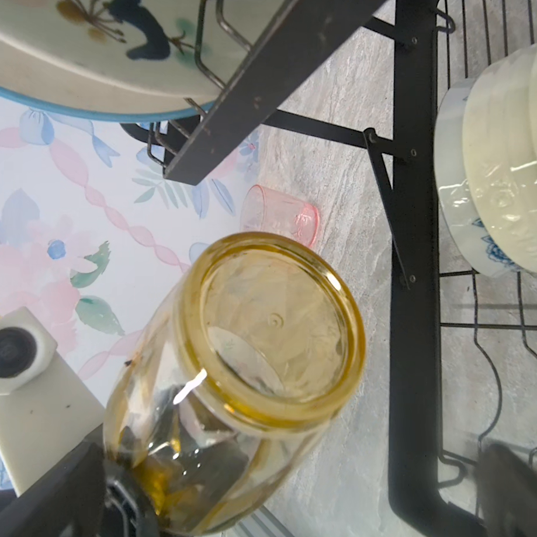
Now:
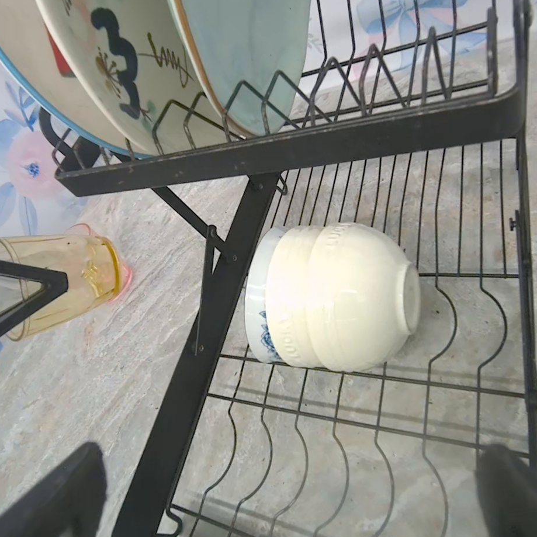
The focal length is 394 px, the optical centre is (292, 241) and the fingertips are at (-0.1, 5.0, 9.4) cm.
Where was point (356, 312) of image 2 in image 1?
out of view
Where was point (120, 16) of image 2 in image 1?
out of view
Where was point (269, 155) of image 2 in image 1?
out of view
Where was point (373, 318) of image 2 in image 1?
out of view
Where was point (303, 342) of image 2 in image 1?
out of view
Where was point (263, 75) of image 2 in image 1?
out of view
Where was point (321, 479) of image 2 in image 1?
out of view
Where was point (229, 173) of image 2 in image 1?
[321, 50]
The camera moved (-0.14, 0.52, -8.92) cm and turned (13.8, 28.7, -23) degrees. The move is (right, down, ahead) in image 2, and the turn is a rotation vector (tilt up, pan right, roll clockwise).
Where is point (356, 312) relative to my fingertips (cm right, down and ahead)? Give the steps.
Same point in image 1: out of view, so can't triangulate
Estimated depth ~ 27.4 cm
Right of the camera ~ 4.5 cm
Down from the camera ~ 4.7 cm
Offset = (right, down, depth) - fingertips = (4.5, 4.7, 27.4) - (-0.1, 5.0, 9.4) = (4.6, -0.3, 18.0) cm
Would the fingertips close on that exact spot? no
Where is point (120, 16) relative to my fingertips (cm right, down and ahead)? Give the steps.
Same point in image 1: out of view, so can't triangulate
Estimated depth ~ 19.2 cm
Right of the camera ~ -8.3 cm
Down from the camera ~ -10.3 cm
Offset = (right, down, depth) - fingertips = (-8.3, -10.3, 19.2) - (-0.1, 5.0, 9.4) = (-8.2, -15.3, 9.8) cm
Would the fingertips close on that exact spot? no
